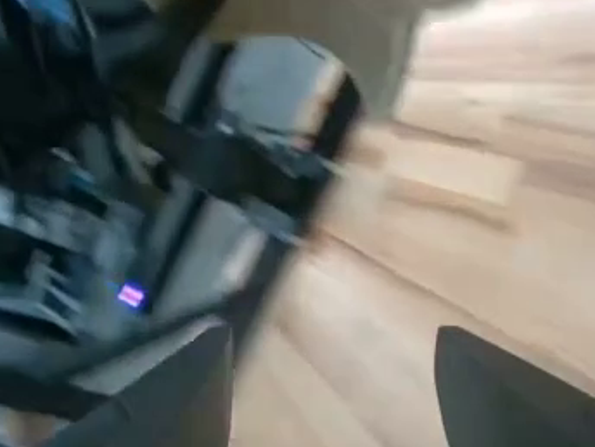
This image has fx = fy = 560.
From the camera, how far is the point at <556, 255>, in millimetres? 418 millimetres.
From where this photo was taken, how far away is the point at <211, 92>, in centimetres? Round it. 106 centimetres.
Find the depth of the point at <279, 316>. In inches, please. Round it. 29 inches.
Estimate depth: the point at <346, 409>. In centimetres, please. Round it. 54 centimetres.
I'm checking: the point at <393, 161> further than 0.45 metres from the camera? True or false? True.
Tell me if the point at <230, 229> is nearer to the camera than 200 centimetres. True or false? True.
